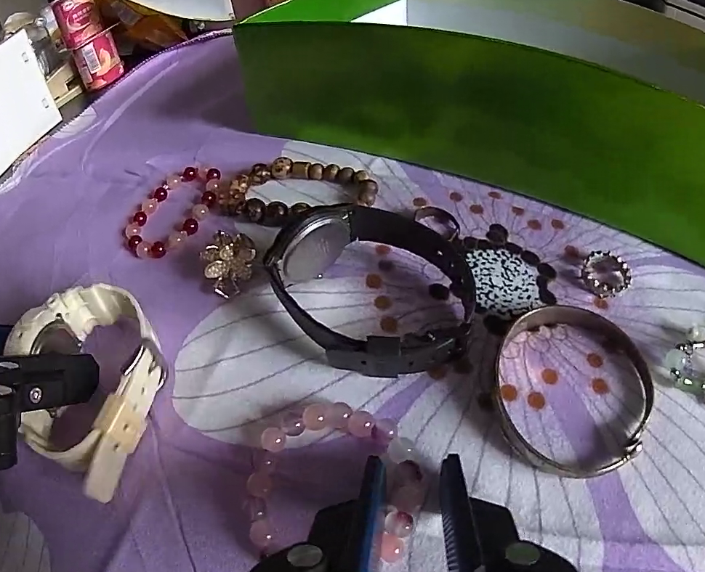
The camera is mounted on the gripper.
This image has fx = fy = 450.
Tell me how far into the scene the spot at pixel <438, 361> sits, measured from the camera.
141 millimeters

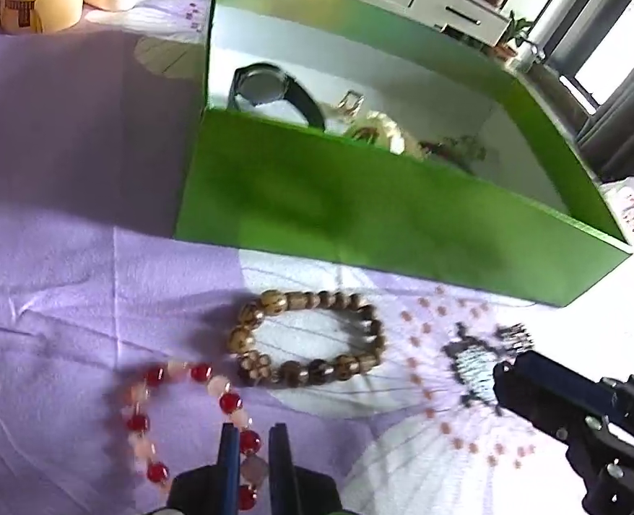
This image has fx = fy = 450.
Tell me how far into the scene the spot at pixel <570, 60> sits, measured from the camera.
2558 millimeters

